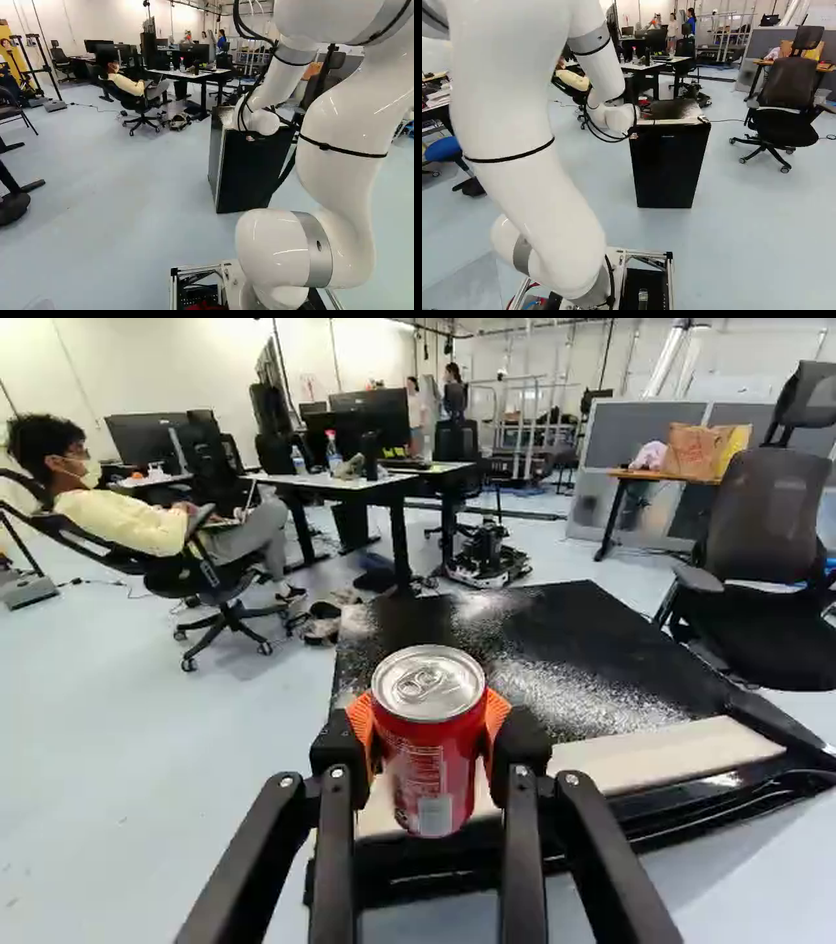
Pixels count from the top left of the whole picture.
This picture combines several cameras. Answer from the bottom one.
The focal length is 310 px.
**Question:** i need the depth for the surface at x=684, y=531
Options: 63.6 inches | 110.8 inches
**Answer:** 110.8 inches

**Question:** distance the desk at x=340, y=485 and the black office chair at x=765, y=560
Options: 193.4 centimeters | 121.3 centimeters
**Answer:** 193.4 centimeters

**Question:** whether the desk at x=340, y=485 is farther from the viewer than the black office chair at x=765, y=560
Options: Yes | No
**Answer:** Yes

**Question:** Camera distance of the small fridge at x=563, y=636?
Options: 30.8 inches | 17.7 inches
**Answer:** 17.7 inches

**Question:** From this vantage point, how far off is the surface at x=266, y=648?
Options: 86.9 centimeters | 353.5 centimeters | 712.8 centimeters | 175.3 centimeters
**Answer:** 175.3 centimeters

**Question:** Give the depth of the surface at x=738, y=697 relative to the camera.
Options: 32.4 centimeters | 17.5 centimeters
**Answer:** 32.4 centimeters

